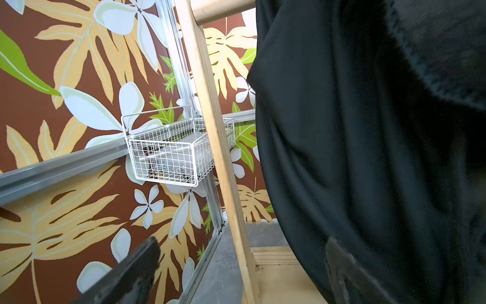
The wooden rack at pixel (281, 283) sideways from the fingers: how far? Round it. From here, 10 cm right.
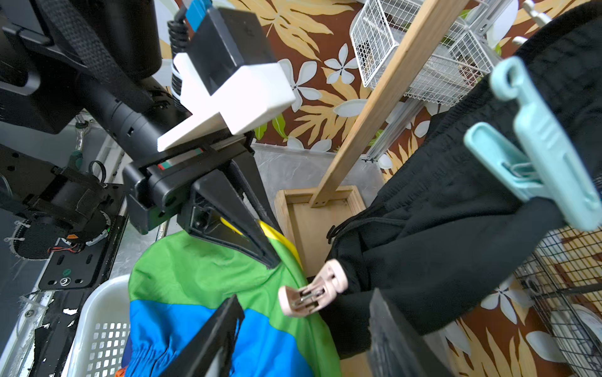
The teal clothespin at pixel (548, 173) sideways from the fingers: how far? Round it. From here, 9 cm right.
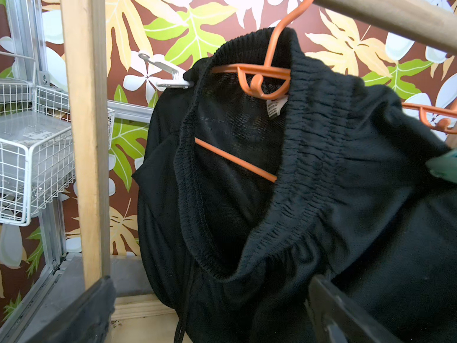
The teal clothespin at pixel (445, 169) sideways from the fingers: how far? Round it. From here, 14 cm right.
